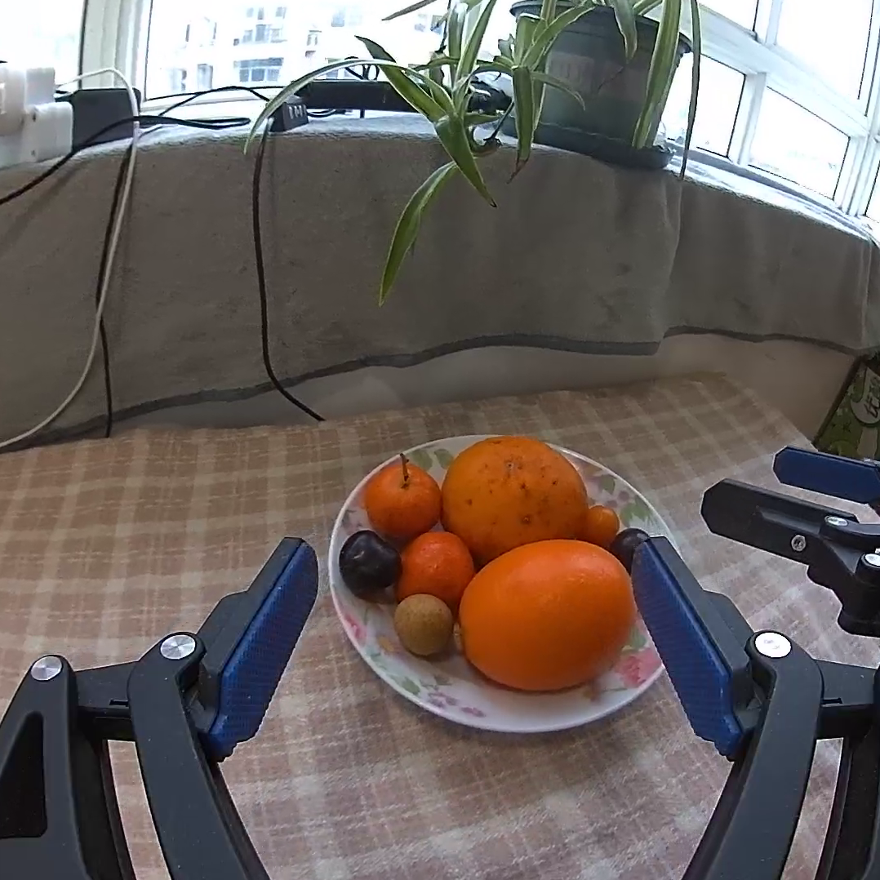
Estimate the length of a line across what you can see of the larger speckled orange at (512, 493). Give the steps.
Actual span ≈ 7.2 cm
Endpoints: (442, 514), (579, 474)
Span in pixels = √((579 - 442)² + (514 - 474)²) = 143 px
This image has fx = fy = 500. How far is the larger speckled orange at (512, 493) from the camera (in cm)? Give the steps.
Depth = focal length × actual span / span in pixels = 500 × 7.2 / 143 = 25.2 cm
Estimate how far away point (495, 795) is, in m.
0.164
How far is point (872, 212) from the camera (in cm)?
143.9
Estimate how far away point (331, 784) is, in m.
0.159
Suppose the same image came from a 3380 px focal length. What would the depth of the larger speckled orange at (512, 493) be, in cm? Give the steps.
Depth = focal length × actual span / span in pixels = 3380 × 7.2 / 143 = 170.2 cm
